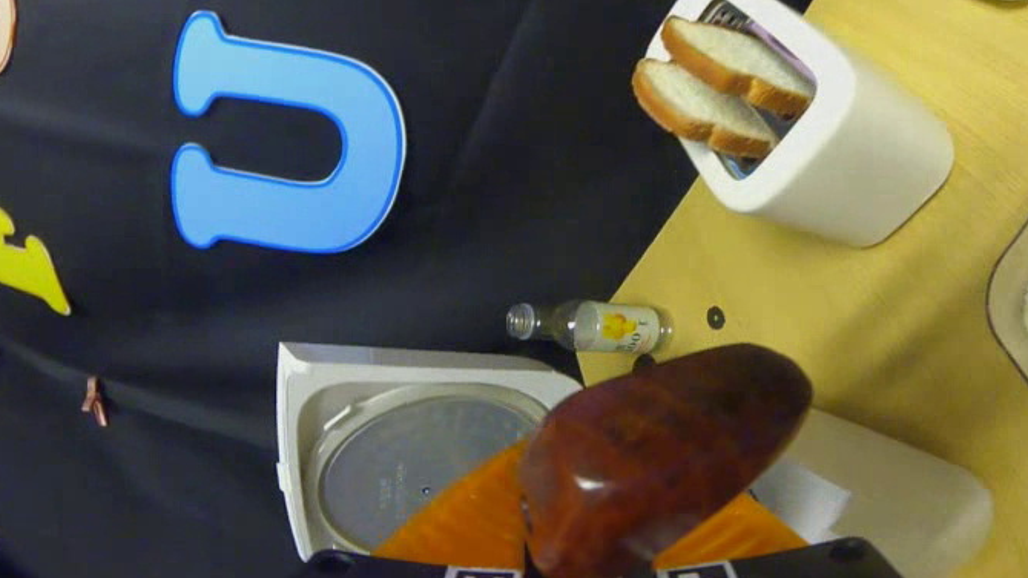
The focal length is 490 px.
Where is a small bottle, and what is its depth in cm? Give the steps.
Location: (596, 327)
Endpoints: (505, 322), (667, 330)
Size in the image = sqrt((667 - 505)**2 + (330 - 322)**2) = 162 px
Actual size ~ 19.5 cm
Depth = focal length * actual size / size in the image = 490 * 19.5 / 162 = 59.0 cm
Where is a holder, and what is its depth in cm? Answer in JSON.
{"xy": [823, 144], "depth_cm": 24.7}
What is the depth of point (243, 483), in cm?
69.3
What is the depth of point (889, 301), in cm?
33.1
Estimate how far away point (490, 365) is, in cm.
32.6
